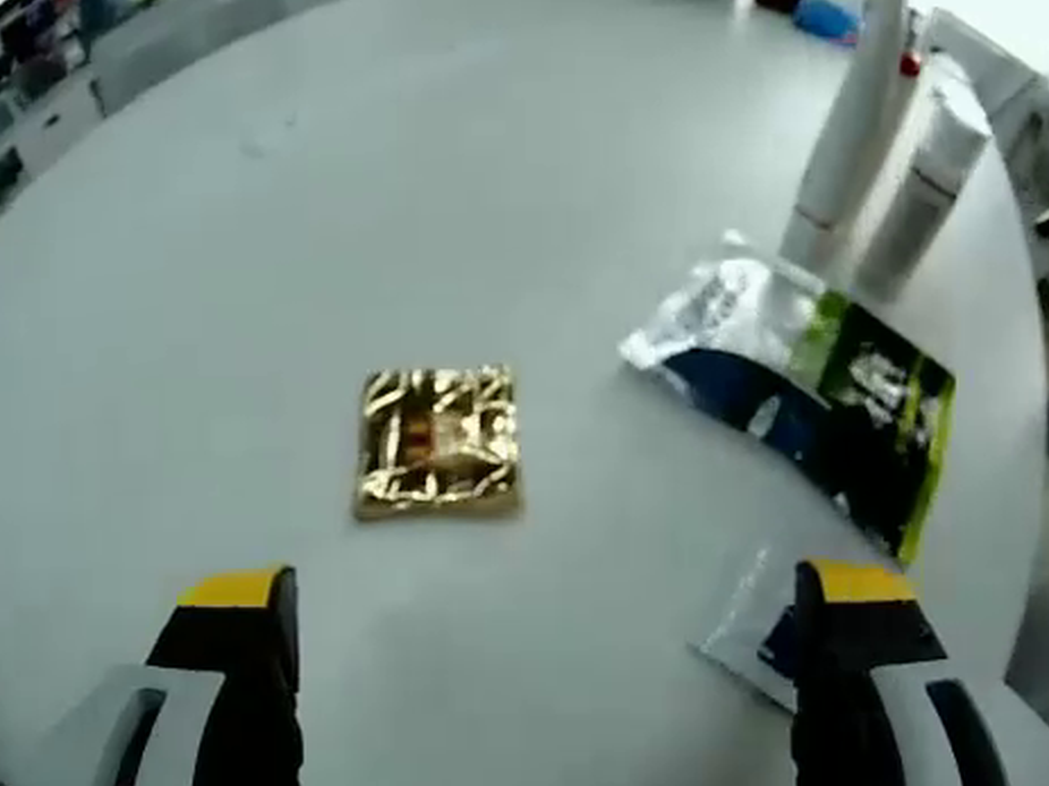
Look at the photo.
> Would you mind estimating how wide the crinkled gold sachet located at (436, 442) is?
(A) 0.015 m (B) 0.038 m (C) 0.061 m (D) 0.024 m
C
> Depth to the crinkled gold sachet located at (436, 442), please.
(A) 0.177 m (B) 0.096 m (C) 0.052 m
A
